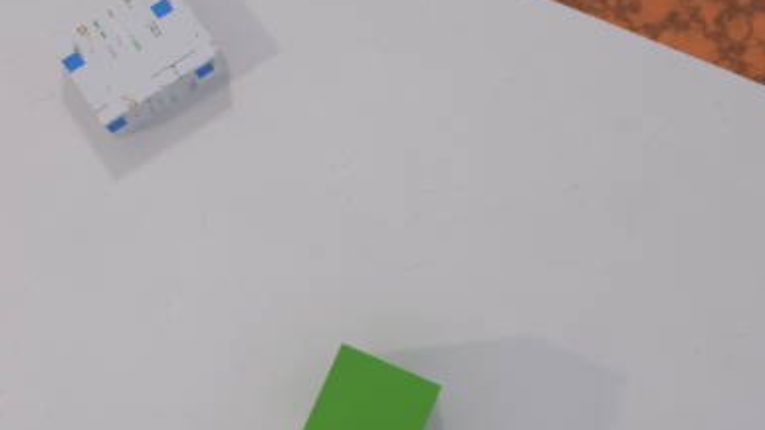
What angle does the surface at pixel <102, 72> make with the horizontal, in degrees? 0 deg
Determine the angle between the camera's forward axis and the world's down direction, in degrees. 17 deg
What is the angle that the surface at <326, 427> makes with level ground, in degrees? 0 deg
